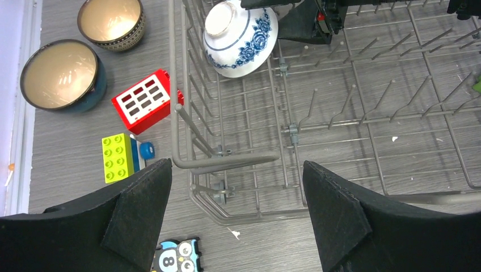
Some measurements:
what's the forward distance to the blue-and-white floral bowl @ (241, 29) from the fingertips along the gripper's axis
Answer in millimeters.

Roughly 224 mm ahead of the tips.

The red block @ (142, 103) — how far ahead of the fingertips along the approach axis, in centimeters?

Around 20.8 cm forward.

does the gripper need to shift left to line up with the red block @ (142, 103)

yes

